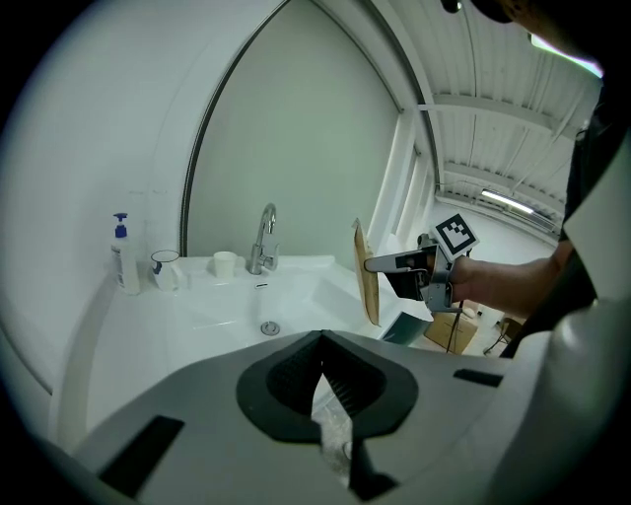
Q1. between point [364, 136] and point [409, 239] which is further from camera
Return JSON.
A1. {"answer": "point [409, 239]"}

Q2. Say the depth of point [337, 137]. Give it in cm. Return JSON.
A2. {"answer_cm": 83.9}

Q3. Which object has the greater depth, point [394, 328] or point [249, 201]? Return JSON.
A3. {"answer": "point [394, 328]"}

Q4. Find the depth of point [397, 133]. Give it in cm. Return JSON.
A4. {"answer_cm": 130.0}

